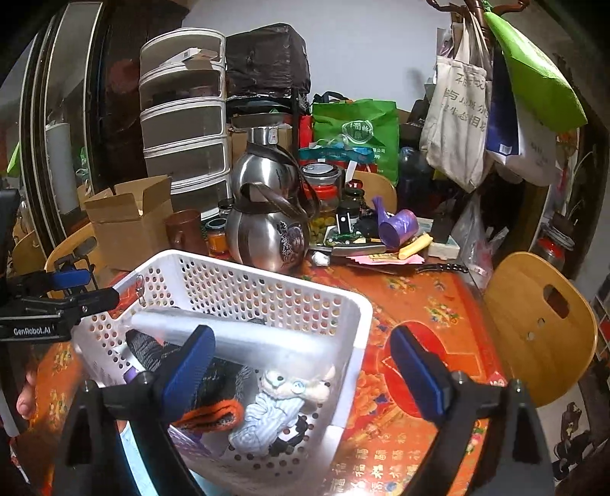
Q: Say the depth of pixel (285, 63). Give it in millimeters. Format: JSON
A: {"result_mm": 694}
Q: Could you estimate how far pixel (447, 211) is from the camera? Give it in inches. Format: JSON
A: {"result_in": 28.5}
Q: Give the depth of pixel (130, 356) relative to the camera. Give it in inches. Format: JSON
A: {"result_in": 7.4}
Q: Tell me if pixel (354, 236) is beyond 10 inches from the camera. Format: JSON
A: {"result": true}
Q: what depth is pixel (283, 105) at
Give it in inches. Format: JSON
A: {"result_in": 30.1}
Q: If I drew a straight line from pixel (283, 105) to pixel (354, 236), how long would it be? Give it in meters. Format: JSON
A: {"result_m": 0.634}
